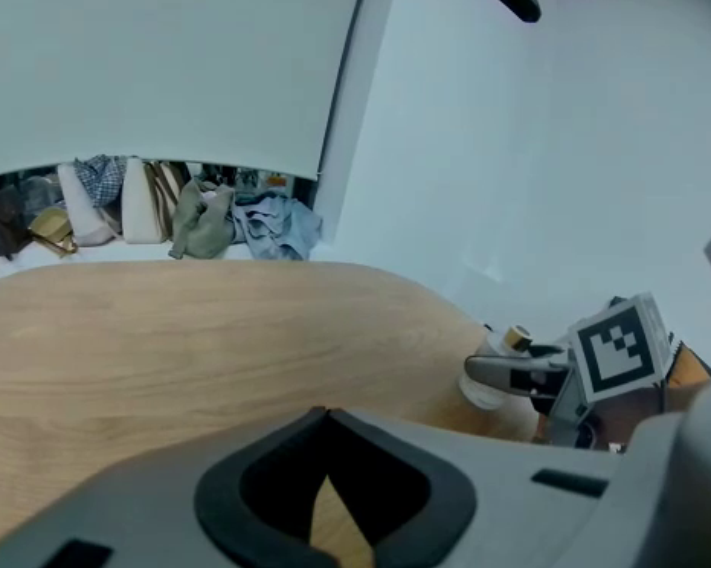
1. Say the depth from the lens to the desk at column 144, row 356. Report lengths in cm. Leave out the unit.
16.6
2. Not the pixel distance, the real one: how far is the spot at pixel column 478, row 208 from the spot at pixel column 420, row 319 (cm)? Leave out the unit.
113.0
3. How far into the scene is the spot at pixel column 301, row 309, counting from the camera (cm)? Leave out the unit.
32.4
